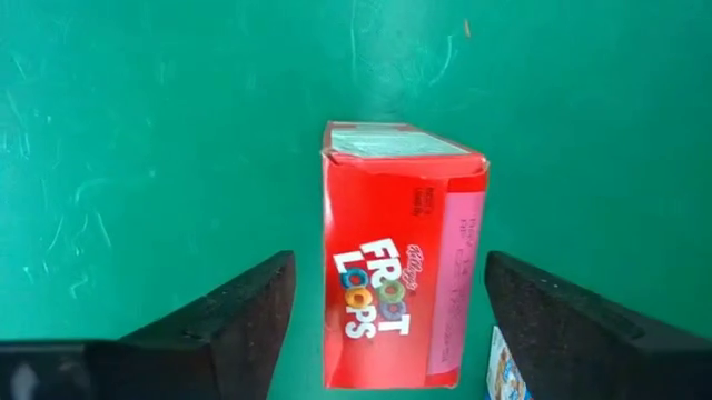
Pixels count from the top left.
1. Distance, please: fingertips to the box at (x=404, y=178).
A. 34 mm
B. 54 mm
A
